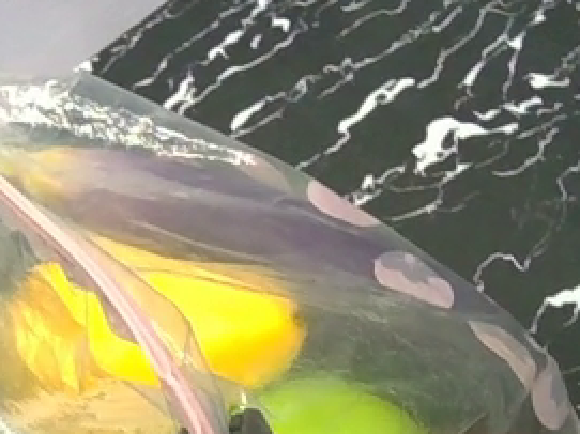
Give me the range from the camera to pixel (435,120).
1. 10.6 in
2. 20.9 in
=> 2. 20.9 in
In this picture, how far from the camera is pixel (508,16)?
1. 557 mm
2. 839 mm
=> 1. 557 mm
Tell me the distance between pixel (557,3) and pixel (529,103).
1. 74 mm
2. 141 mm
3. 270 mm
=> 1. 74 mm
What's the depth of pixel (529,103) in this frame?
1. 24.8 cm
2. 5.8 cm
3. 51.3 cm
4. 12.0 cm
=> 3. 51.3 cm
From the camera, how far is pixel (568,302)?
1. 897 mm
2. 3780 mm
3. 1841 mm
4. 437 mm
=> 4. 437 mm
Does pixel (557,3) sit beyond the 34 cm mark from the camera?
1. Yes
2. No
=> 1. Yes
